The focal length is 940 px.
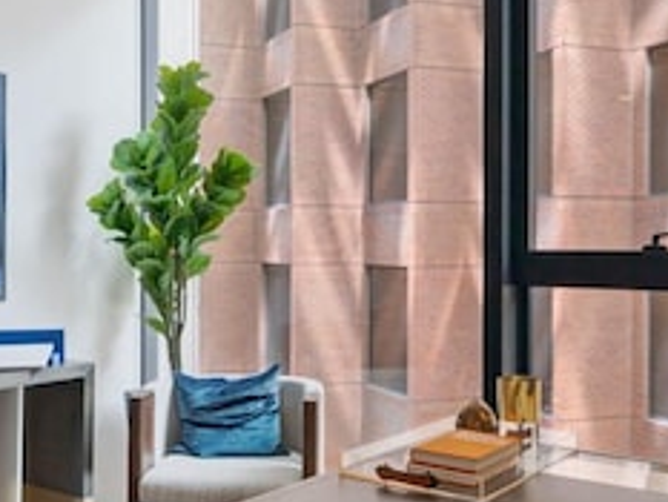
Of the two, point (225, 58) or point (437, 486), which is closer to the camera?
point (437, 486)

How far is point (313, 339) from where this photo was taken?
13.5ft

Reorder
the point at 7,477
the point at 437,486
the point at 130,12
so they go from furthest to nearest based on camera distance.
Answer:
1. the point at 130,12
2. the point at 7,477
3. the point at 437,486

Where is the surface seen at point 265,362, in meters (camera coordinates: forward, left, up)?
(4.34, 0.33, -0.53)

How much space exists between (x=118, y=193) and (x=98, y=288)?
455 millimetres

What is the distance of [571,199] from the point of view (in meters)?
3.29

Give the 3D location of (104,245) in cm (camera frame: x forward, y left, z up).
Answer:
(409, 101, 2)

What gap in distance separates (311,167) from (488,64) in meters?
1.02

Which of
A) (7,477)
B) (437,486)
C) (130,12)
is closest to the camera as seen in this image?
(437,486)

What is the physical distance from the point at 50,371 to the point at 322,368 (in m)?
1.23

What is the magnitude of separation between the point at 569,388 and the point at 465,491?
1.54m

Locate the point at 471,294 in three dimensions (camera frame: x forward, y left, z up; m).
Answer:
(3.48, -0.50, -0.17)

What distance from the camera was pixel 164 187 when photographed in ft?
12.6

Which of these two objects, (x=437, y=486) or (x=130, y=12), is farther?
(x=130, y=12)

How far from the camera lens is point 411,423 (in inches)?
146

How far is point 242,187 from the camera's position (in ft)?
12.7

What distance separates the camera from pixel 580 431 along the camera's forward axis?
127 inches

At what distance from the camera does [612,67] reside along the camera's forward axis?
325 cm

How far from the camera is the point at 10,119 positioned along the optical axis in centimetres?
373

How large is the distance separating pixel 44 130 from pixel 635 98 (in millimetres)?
2265

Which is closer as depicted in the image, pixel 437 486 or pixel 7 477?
pixel 437 486

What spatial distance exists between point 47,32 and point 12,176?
2.03 ft

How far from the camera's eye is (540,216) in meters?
3.35
